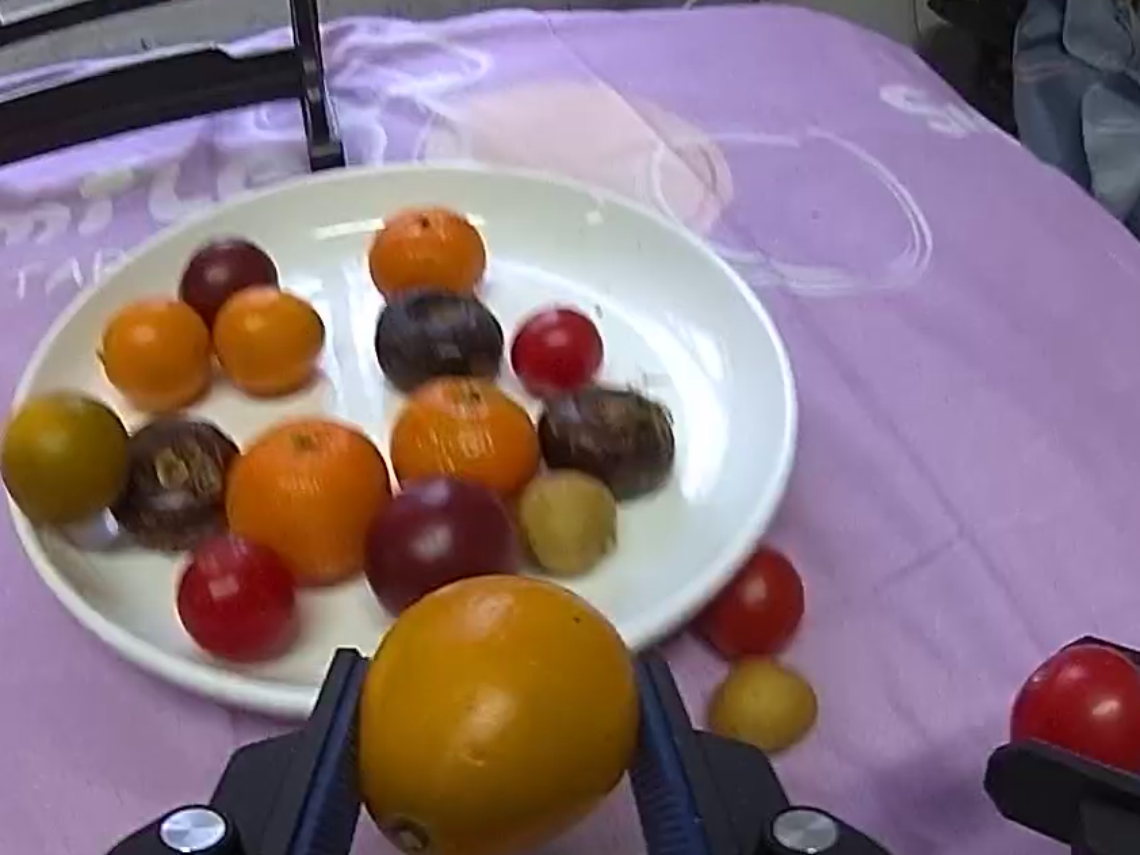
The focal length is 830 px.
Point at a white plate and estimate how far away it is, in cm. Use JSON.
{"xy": [692, 338], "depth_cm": 29.8}
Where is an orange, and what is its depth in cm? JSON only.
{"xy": [496, 712], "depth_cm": 9.6}
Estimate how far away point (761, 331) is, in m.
0.272
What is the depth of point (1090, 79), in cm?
78.9
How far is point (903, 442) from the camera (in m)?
0.280
